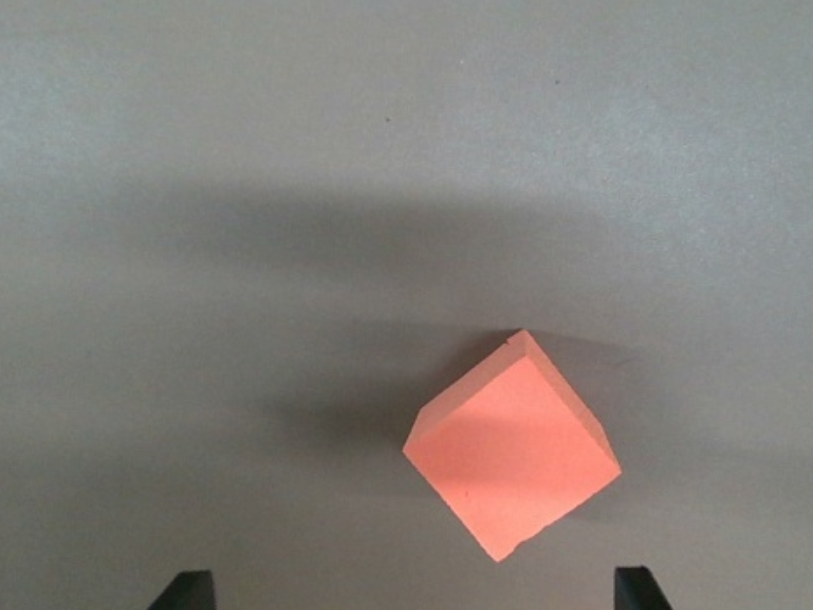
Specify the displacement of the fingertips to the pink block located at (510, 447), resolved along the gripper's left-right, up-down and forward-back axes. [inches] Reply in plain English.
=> Measured from the fingertips in the gripper frame, the pink block located at (510, 447) lies 1 inch to the right, 0 inches up and 4 inches forward.
